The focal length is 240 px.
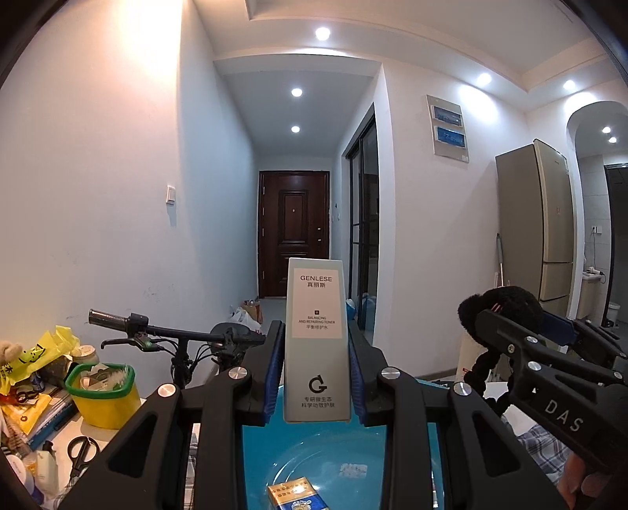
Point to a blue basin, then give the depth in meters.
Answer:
[314,450], 0.272 meters

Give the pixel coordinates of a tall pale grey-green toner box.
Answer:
(317, 337)

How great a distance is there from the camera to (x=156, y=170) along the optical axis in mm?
871

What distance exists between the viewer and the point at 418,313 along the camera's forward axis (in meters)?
1.472

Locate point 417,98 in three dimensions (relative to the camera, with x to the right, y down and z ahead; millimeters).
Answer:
(740, -1181, 1301)

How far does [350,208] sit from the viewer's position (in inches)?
121.68

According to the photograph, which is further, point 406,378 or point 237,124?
point 237,124

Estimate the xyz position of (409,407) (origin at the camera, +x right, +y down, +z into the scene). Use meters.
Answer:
(0.030, 0.044, 0.061)

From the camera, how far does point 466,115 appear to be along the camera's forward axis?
1.328m

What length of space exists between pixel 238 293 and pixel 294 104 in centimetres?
213.8

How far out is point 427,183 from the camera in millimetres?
1376

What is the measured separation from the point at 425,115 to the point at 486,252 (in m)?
1.081

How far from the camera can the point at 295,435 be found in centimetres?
28.3

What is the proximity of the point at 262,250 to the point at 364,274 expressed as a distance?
2.012m

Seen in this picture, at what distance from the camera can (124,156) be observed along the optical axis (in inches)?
24.31

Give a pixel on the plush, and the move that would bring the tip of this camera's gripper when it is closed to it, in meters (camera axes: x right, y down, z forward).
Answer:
(502, 306), offset (0.115, -0.009, -0.019)

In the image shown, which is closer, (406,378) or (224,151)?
(406,378)

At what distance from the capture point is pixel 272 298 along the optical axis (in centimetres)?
393.5

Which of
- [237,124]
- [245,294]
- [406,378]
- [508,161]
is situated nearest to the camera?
[406,378]

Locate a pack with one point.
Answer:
(298, 496)

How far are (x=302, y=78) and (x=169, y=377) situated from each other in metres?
2.335
